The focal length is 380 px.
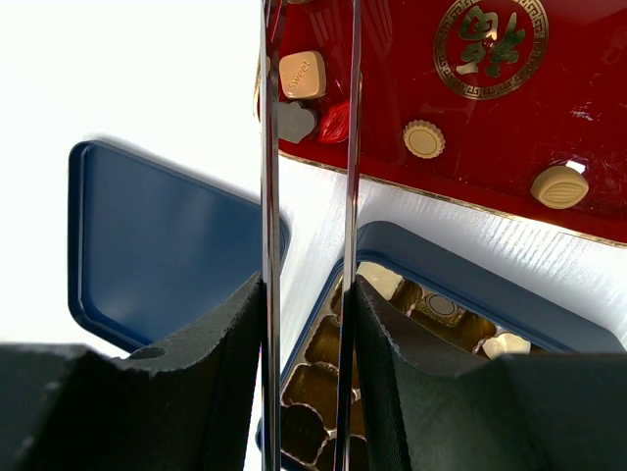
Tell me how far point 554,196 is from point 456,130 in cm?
6.3

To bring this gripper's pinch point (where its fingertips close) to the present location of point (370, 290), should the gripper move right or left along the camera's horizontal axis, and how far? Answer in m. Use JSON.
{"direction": "right", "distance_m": 0.020}

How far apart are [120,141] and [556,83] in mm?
287

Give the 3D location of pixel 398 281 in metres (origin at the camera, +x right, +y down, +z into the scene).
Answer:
(0.052, 0.029, 0.240)

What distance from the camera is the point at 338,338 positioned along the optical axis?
0.908 feet

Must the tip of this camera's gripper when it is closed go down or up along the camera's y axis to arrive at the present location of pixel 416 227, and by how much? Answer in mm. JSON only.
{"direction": "up", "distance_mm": 23}

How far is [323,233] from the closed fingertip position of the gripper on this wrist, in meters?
0.117

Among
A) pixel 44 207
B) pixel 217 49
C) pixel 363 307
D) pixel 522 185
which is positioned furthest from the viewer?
pixel 44 207

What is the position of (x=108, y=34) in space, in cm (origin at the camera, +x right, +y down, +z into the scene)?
(-14.1, -13.7, 26.0)

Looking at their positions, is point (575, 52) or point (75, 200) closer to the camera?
point (575, 52)

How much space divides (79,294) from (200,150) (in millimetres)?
204

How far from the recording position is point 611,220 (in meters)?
0.207

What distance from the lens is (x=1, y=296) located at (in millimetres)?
399

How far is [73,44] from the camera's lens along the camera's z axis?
270mm

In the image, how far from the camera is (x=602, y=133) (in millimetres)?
197

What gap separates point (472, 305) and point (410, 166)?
0.087m

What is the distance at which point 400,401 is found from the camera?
0.062m

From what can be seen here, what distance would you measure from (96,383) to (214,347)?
0.039 metres

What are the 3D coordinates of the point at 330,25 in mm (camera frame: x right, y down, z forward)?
(9, -119, 215)

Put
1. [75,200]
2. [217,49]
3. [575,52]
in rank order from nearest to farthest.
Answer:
[575,52], [217,49], [75,200]

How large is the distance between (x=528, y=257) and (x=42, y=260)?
16.10 inches

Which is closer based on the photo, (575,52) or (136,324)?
(575,52)

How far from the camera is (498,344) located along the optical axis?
0.231m

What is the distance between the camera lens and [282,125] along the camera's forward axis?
0.227 meters

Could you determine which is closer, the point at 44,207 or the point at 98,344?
the point at 44,207

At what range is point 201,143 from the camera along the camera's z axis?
268 millimetres

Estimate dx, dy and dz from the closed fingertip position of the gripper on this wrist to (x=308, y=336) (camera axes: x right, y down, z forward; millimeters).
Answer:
(-1, 43, 83)
